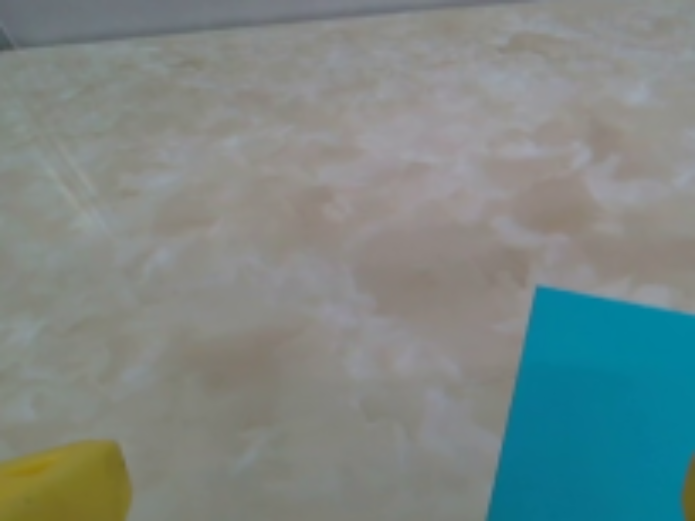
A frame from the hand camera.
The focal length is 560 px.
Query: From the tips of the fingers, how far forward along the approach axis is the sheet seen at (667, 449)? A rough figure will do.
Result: Roughly 6 cm ahead of the tips.
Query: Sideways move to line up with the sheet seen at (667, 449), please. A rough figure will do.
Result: 8 cm right.
